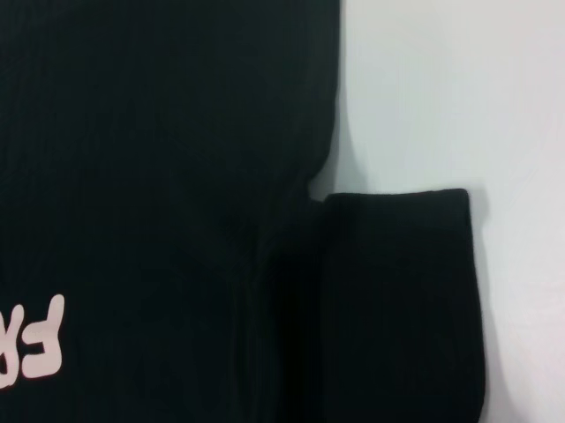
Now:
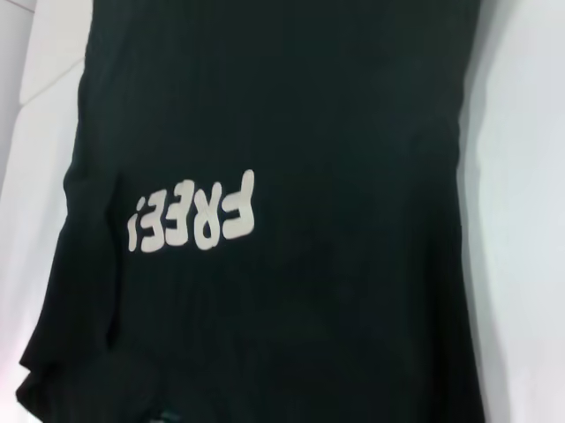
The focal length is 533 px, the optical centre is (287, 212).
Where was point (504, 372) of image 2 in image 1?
out of view
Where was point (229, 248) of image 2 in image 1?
[30, 389]
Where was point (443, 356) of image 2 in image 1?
out of view
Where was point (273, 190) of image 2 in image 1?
[86, 323]
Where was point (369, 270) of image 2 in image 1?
out of view
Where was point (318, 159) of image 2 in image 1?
[140, 291]
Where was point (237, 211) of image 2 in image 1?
[40, 344]
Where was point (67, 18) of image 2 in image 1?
out of view
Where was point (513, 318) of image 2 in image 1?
out of view
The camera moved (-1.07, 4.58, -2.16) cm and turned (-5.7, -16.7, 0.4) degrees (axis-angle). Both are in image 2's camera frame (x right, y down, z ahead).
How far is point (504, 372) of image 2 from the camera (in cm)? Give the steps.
Same point in image 1: out of view, so can't triangulate
Depth ≈ 22.7 cm
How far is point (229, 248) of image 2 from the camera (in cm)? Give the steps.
Same point in image 1: (30, 389)
Lens distortion: small
Corrected for the turn = (30, 389) rotated by (5.7, 16.7, -0.4) degrees = (207, 320)
Disparity in y = 320 - 248 = 72 px
Pixels from centre = 320 - 212 = 108 px
Depth = (focal length · move down - pixels from centre · move ahead) / disparity = (533 · 4.58 - 108 · (-2.16)) / 72 = (2441.14 - (-233.28)) / 72 = 2674.42 / 72 = 37.1 cm
